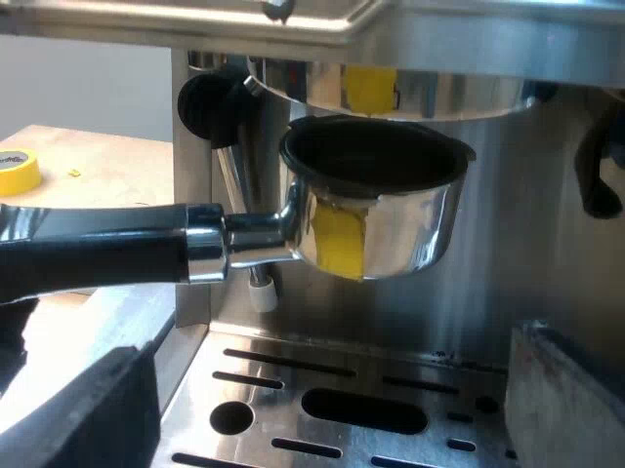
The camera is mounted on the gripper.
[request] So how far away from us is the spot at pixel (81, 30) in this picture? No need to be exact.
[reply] Approximately 14 cm.
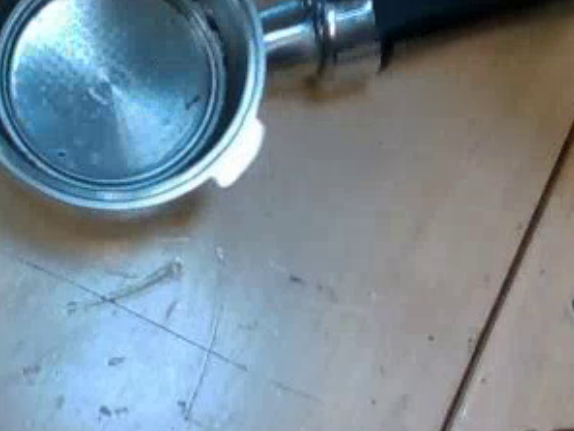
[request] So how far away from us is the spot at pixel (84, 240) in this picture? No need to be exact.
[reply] Approximately 25 cm.
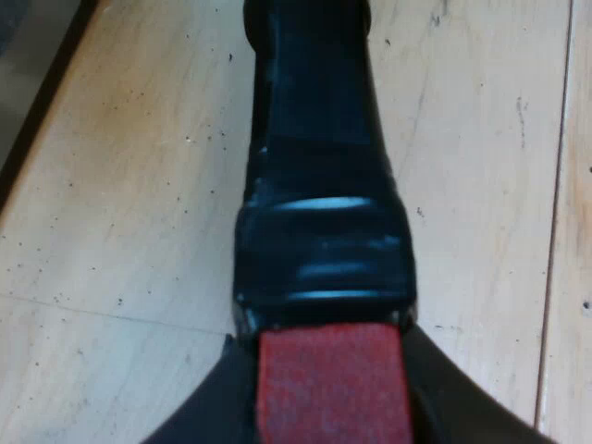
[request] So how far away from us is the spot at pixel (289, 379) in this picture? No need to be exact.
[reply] Approximately 8 cm.
